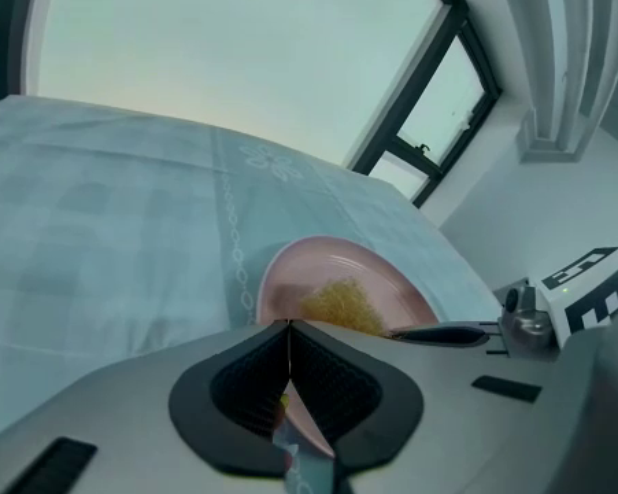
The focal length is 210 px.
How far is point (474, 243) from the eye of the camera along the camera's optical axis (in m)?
1.34

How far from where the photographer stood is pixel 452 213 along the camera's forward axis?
1449mm

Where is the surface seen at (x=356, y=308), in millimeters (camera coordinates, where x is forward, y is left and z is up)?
(168, -39, -50)

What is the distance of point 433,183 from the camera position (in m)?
1.52

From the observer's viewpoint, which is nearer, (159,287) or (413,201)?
(159,287)

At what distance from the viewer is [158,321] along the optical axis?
0.14m

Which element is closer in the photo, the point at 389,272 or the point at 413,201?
the point at 389,272

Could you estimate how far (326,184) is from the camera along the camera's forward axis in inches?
19.12

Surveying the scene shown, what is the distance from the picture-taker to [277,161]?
17.48 inches

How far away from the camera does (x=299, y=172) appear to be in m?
0.46

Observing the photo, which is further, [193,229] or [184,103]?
[184,103]

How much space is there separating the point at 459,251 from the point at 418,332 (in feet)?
5.43

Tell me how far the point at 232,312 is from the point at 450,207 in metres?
1.78

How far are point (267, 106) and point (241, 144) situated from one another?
17.77 inches

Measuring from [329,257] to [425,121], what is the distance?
50.73 inches

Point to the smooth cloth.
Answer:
(58, 233)

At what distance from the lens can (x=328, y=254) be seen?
0.899ft

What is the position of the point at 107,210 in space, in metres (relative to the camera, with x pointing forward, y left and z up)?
(0.164, 0.219, 0.033)
